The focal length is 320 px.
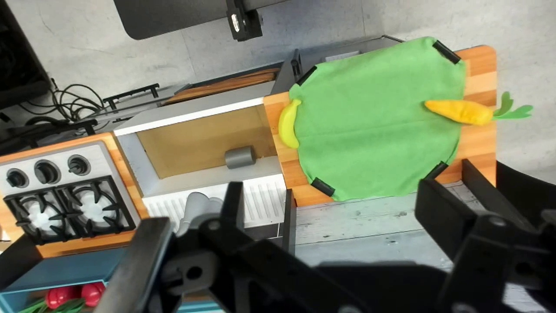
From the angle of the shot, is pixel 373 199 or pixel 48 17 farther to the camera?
pixel 48 17

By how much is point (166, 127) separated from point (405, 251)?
0.555 m

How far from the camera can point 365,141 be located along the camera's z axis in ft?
1.932

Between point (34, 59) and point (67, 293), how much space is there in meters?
1.012

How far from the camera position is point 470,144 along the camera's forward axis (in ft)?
1.884

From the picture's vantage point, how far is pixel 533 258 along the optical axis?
11.1cm

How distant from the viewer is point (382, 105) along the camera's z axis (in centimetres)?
56.1

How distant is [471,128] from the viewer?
0.561m

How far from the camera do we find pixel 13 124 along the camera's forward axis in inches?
55.39

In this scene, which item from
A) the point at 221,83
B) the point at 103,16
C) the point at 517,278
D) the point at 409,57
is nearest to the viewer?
the point at 517,278

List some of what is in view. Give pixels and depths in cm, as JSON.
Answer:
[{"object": "yellow banana", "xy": [288, 124], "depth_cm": 56.8}, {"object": "yellow carrot", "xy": [463, 111], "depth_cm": 52.7}]

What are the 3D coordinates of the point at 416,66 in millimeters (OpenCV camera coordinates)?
(231, -152, 532)

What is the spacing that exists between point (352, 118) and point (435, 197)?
1.461 feet

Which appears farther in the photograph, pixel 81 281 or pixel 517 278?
pixel 81 281

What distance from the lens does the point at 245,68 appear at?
117.1 cm

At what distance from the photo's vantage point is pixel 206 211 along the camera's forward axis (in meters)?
0.638

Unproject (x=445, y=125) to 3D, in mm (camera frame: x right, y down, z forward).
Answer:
(294, -56, 560)

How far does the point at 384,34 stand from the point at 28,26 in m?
1.311
